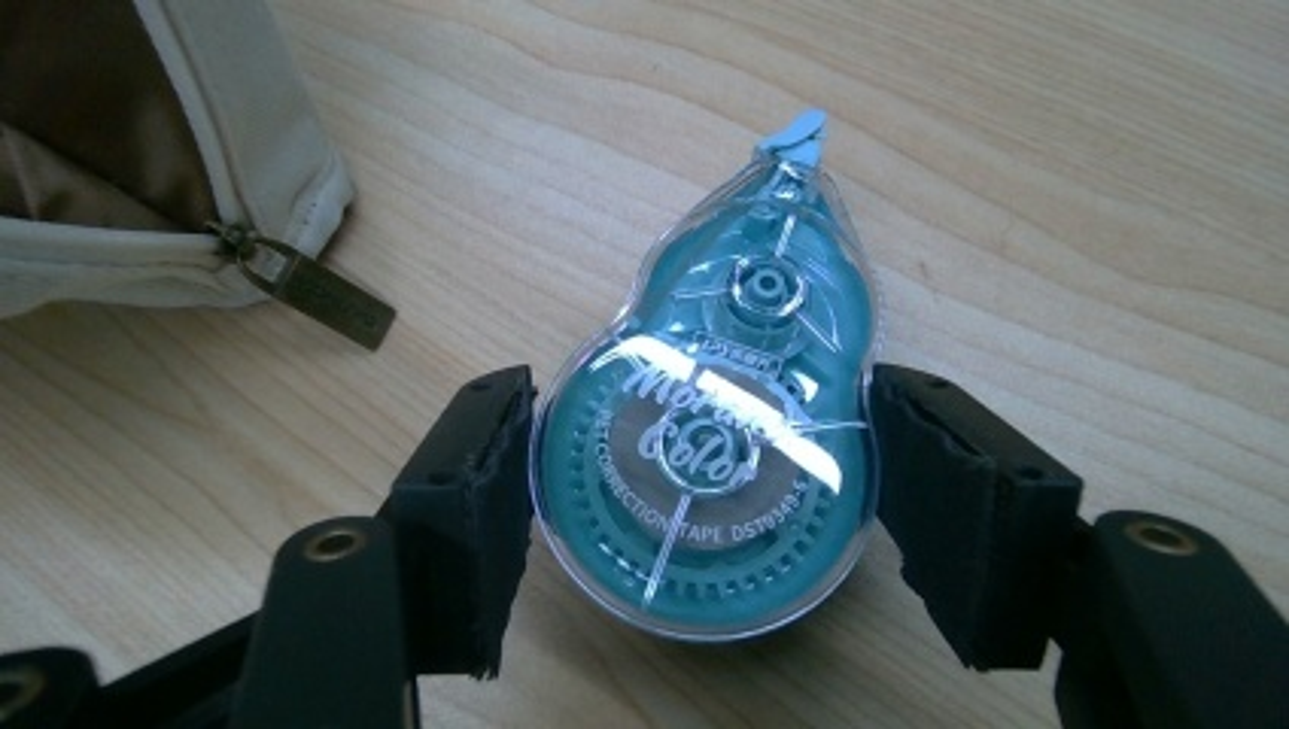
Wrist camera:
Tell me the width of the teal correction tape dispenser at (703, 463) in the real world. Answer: About 1.6in
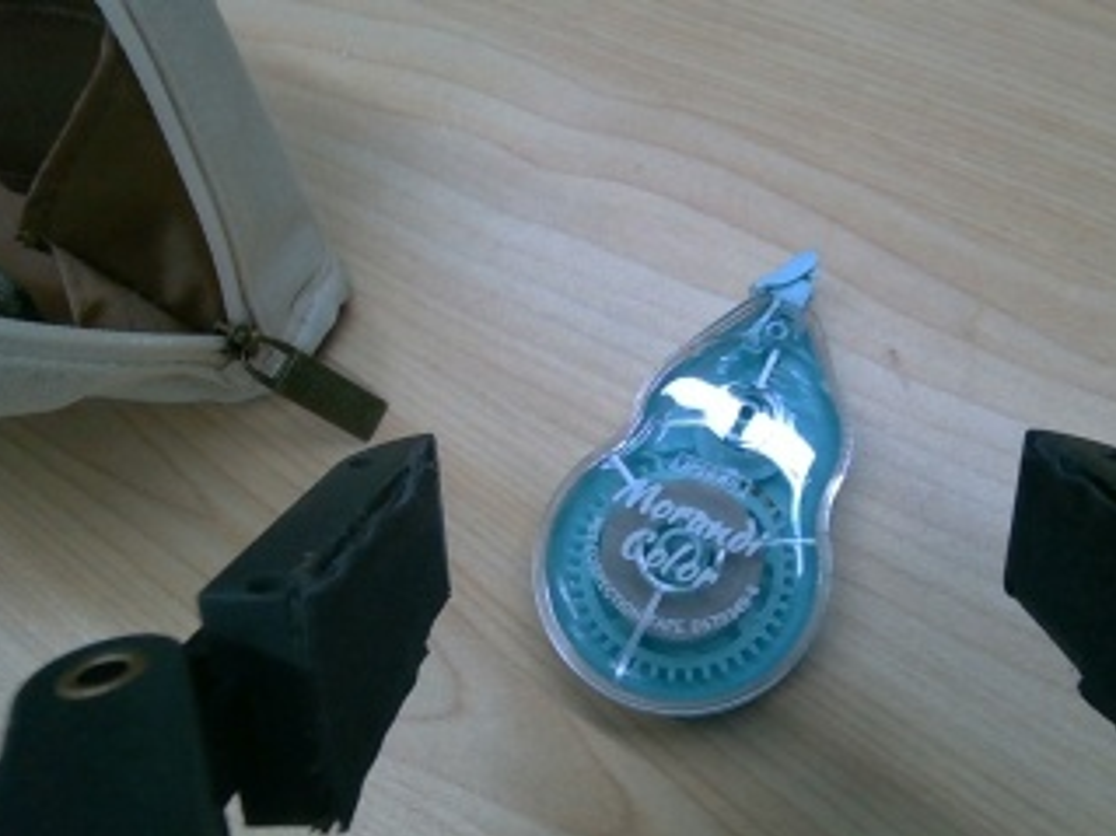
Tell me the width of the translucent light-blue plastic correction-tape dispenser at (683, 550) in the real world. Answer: About 1.8in
